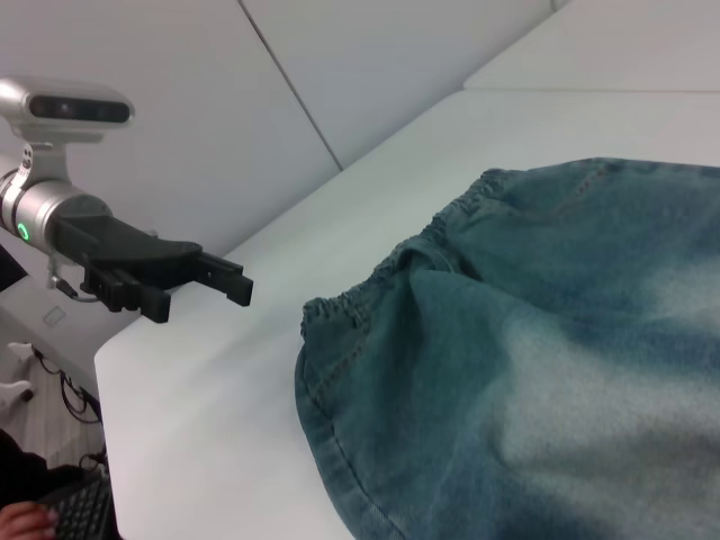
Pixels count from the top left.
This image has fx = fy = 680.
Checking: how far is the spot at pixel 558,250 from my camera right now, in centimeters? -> about 46.3 centimeters
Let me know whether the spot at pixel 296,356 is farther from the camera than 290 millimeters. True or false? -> true
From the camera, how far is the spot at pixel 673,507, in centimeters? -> about 29.3 centimeters
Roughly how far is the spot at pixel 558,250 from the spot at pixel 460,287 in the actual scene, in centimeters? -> about 7.1 centimeters
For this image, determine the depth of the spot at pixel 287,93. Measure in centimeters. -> about 84.0 centimeters
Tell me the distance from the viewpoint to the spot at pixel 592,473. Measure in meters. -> about 0.322 meters
